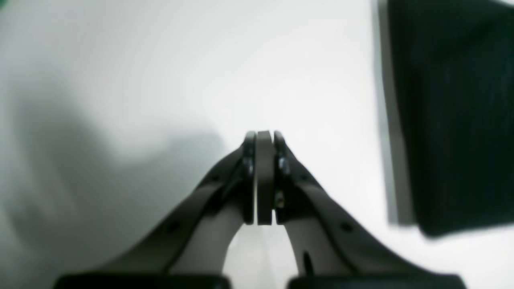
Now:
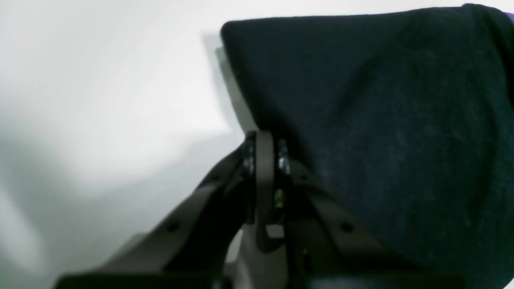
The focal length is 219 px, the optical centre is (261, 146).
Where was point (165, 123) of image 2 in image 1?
[340, 45]
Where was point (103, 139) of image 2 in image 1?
[301, 50]
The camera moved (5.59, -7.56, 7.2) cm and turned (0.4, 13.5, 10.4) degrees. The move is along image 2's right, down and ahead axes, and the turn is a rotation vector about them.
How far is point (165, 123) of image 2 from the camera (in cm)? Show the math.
Match in image 1: (340, 45)
Lens distortion: small
Corrected for the turn = (340, 45) rotated by (-0.4, -13.5, -10.4) degrees = (267, 44)
Disparity in x = 267 − 165 = 102 px
Pixels from centre = 267 − 261 = 6 px
Depth = (focal length × move right − pixels from centre × move ahead) / disparity = (219 × 5.59 − 6 × 7.2) / 102 = (1224.21 − 43.2) / 102 = 1181.01 / 102 = 11.6 cm
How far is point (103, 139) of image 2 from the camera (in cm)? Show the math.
Match in image 1: (301, 50)
Lens distortion: small
Corrected for the turn = (301, 50) rotated by (-0.4, -13.5, -10.4) degrees = (232, 51)
Disparity in x = 232 − 103 = 129 px
Pixels from centre = 232 − 261 = -29 px
Depth = (focal length × move right − pixels from centre × move ahead) / disparity = (219 × 5.59 − (-29) × 7.2) / 129 = (1224.21 − (-208.8)) / 129 = 1433.01 / 129 = 11.1 cm
